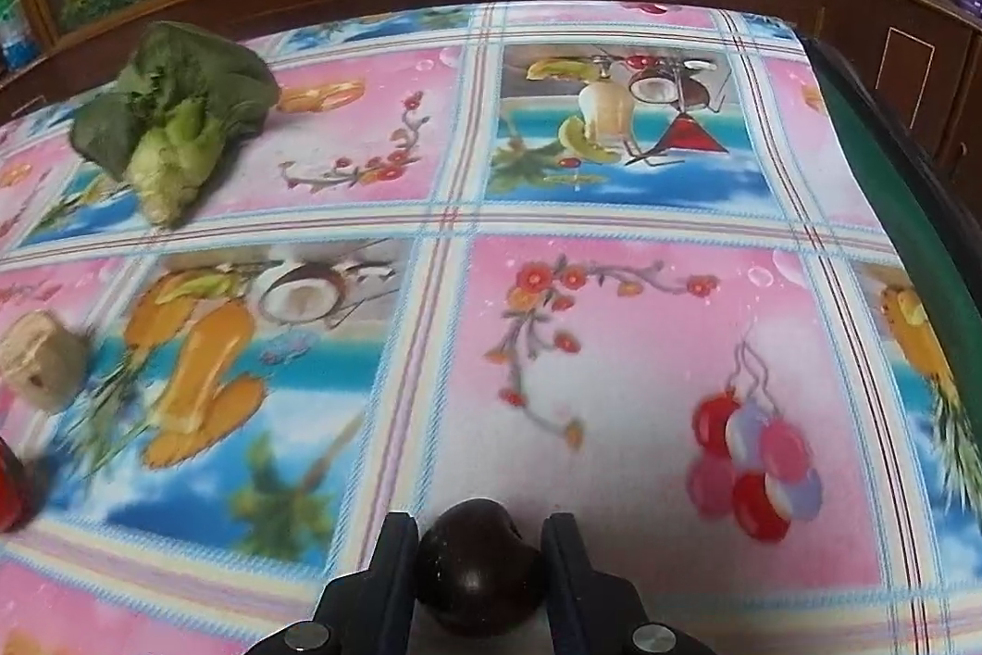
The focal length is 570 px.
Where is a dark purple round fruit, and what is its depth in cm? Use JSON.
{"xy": [478, 579], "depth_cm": 10.4}
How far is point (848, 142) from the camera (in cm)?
22.6
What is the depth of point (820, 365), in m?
0.152
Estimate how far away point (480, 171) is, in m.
0.227
